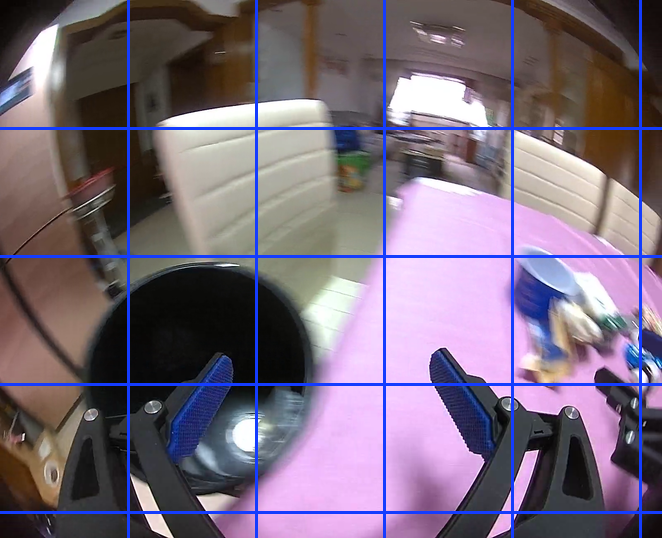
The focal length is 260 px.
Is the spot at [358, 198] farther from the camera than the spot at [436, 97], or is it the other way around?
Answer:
the spot at [436, 97]
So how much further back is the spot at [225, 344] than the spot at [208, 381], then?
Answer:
about 20.5 cm
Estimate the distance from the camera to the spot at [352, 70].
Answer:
about 379.6 cm
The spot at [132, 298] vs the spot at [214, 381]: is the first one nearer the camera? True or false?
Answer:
false
